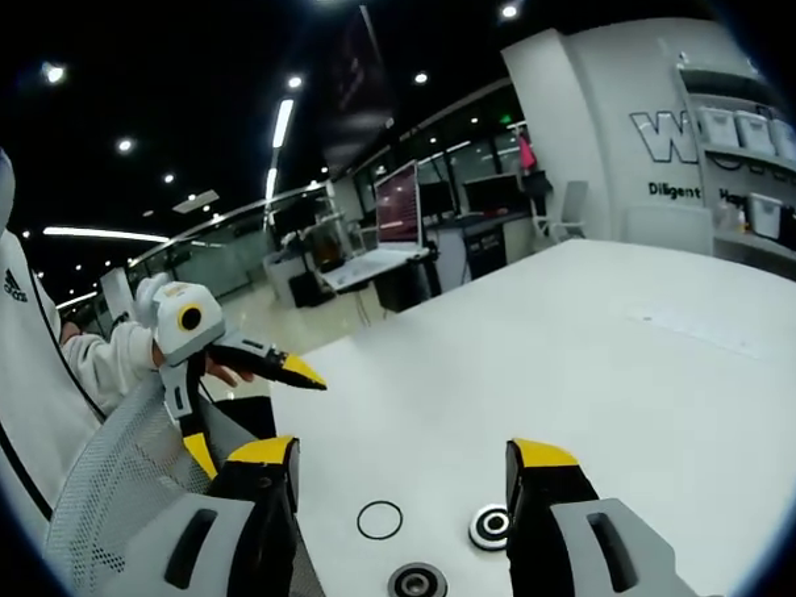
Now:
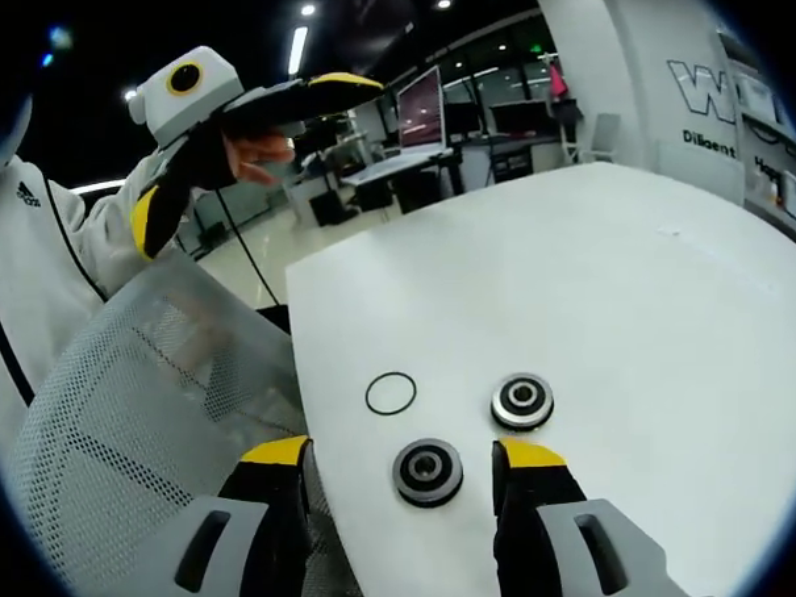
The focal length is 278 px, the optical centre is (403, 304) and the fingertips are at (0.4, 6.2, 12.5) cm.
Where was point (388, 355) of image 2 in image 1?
[375, 476]
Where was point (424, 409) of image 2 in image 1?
[410, 534]
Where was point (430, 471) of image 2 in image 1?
[419, 587]
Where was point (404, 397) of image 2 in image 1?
[392, 524]
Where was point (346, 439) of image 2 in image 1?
[343, 561]
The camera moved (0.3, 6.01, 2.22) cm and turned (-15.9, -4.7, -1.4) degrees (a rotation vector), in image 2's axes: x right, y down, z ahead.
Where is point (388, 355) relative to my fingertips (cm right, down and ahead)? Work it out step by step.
Match in image 1: (375, 476)
Lens distortion: too large to triangulate
Estimated depth ≈ 25.7 cm
Right of the camera = (x − centre x) × depth ÷ focal length = (388 − 403) × 25.7 ÷ 278 = -1.4 cm
Down from the camera = (y − centre y) × depth ÷ focal length = (355 − 304) × 25.7 ÷ 278 = 4.7 cm
From the fingertips = (right, down, depth) − fingertips = (-1.4, 4.7, 25.7) − (0.4, 6.2, 12.5) = (-1.8, -1.5, 13.2) cm
Between the fingers? no
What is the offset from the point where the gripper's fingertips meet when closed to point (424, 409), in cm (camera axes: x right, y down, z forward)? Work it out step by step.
Match in image 1: (410, 534)
Lens distortion: too large to triangulate
Estimated depth ≈ 19.8 cm
Right of the camera ≈ 1.6 cm
Down from the camera ≈ 7.9 cm
From the fingertips = (right, down, depth) − fingertips = (1.6, 7.9, 19.8) − (0.4, 6.2, 12.5) = (1.2, 1.7, 7.3) cm
Between the fingers? no
